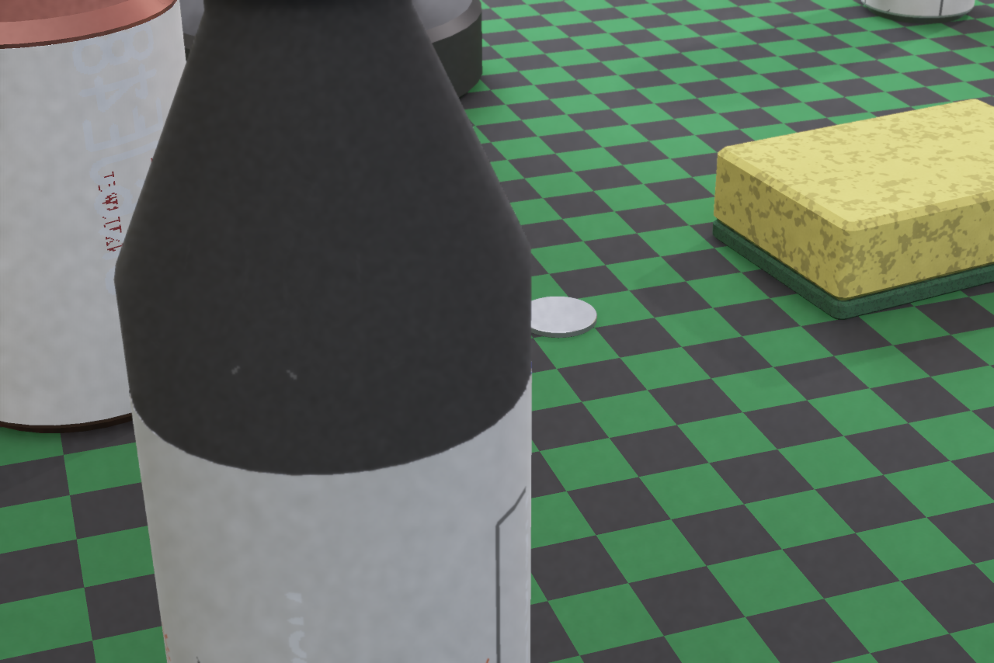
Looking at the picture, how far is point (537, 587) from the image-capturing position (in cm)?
33.6

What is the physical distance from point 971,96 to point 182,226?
0.502m

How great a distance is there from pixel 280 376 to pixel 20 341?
21.6cm

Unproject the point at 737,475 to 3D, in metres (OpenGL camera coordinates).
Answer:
(0.060, -0.036, -0.375)

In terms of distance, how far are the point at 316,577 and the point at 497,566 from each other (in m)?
0.028

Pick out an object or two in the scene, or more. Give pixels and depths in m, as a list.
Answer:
- coin (561, 317): 0.446 m

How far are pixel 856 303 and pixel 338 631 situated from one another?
11.04 inches

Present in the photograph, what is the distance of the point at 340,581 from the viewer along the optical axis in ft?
0.647

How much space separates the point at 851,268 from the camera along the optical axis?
1.439ft

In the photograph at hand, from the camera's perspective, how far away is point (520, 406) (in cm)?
20.6

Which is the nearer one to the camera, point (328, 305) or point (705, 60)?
point (328, 305)

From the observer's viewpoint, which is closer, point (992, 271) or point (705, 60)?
point (992, 271)

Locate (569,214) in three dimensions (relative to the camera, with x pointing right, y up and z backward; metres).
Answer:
(0.025, 0.040, -0.518)

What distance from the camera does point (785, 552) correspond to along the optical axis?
34.7 centimetres

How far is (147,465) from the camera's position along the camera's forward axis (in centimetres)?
20.5

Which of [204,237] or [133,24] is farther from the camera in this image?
[133,24]

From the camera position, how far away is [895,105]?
2.011 ft

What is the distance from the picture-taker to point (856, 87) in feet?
2.076
